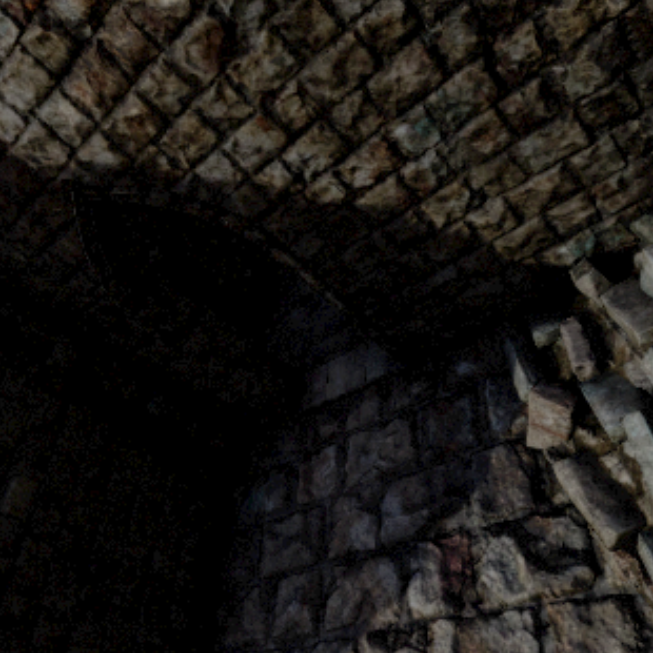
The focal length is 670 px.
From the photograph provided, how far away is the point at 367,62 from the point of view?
556 cm

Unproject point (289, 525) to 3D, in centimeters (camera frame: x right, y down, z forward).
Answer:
(-48, 260, 839)

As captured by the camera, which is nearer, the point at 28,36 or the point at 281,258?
the point at 28,36

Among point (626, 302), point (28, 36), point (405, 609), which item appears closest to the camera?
point (28, 36)

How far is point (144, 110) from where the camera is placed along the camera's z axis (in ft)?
19.6

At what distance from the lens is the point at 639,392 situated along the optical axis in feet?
18.1

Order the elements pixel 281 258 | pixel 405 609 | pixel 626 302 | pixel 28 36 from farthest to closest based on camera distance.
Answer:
pixel 281 258 → pixel 405 609 → pixel 626 302 → pixel 28 36

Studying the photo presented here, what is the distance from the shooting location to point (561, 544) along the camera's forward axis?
5838 mm

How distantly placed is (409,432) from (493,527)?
174cm

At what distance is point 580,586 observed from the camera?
18.1 ft

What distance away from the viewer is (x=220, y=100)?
5.87 meters

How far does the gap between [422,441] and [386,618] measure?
2.00 m

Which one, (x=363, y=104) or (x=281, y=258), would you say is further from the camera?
(x=281, y=258)

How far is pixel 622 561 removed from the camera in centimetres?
533

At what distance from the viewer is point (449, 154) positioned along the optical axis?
20.2 ft

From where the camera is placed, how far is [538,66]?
5.50 meters

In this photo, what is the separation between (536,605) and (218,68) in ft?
17.1

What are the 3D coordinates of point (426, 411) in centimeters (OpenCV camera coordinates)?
(115, 105, 785)

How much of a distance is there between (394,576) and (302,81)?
4.82 metres

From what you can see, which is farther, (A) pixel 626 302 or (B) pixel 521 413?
(B) pixel 521 413

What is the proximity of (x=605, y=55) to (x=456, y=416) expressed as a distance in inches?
146

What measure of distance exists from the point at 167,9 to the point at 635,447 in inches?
189

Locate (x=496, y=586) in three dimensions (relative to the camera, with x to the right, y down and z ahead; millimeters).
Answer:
(1549, 2422, 6030)
